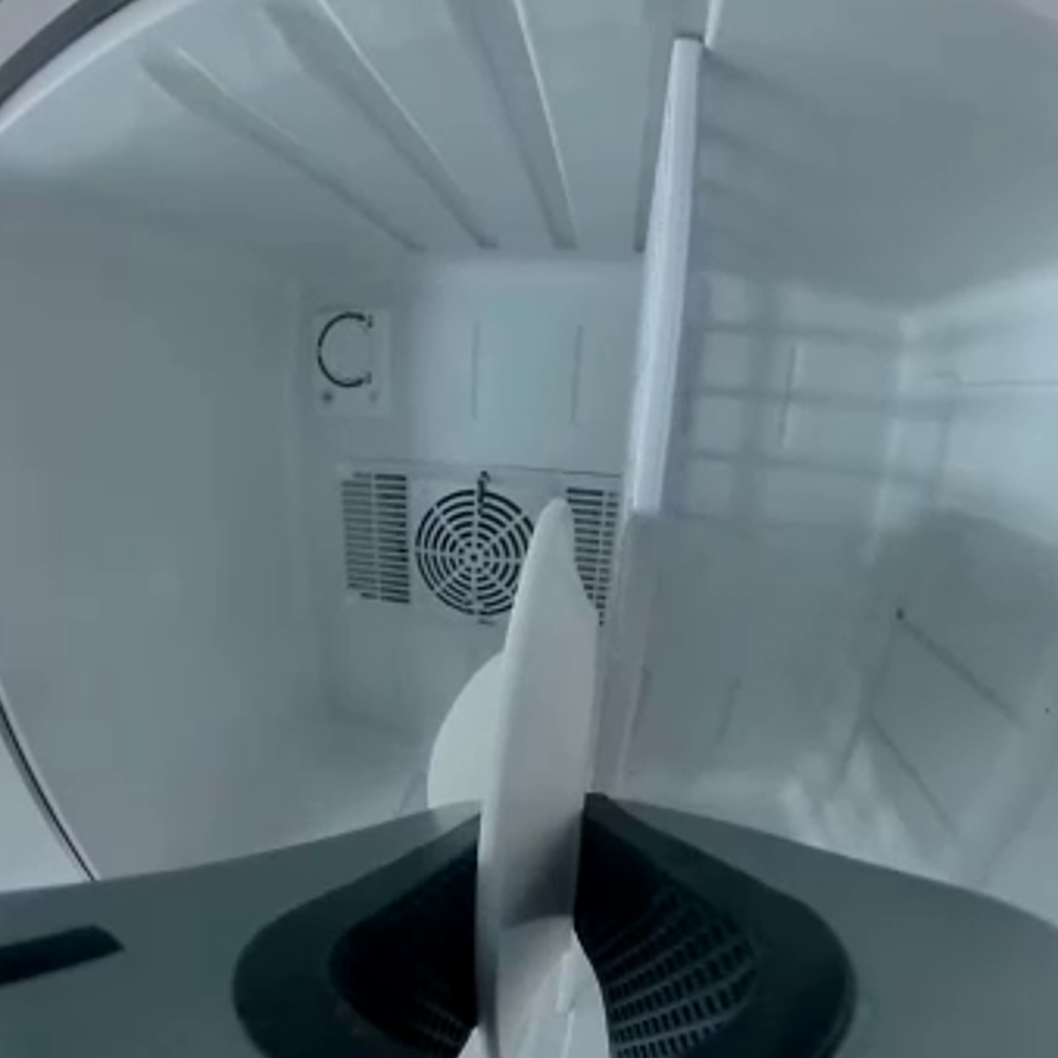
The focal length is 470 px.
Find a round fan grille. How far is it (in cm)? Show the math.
Position in the image: (469, 535)
Edge pixels: (454, 608), (485, 487)
Span in the image = √((485 - 454)² + (608 - 487)²) = 125 px
Physical span ≈ 8.2 cm
Distance = focal length · physical span / span in the image = 470 · 8.2 / 125 = 30.8 cm
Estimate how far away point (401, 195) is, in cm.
15.7
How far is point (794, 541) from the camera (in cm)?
26.3
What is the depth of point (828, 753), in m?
0.284
